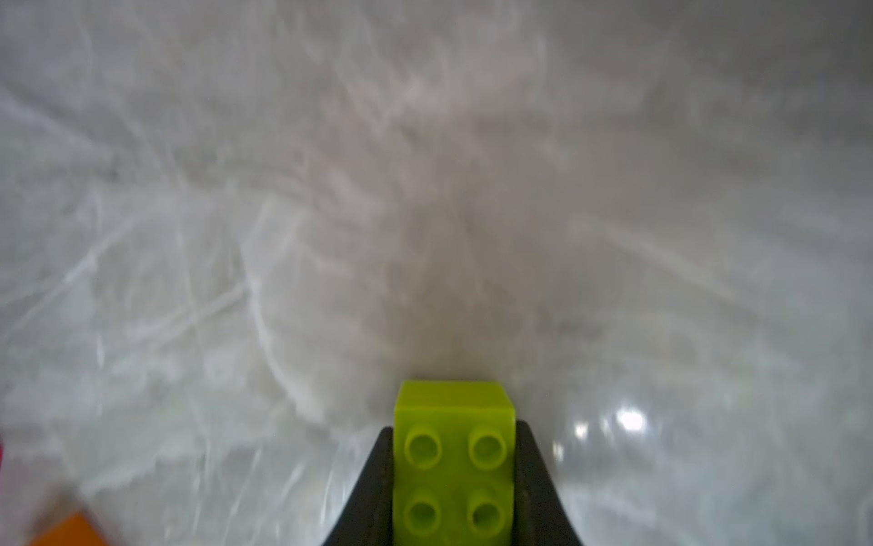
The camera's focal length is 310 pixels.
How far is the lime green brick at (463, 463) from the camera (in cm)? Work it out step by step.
Actual size ~ 3.0 cm
Edges: (394, 463), (513, 464)
Apparent size = sqrt((513 - 394)**2 + (464 - 463)**2) = 119 px
Depth = focal length * actual size / apparent size = 310 * 3.0 / 119 = 7.8 cm
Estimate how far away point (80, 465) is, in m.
0.118
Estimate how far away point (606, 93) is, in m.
0.090
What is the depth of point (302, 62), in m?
0.099
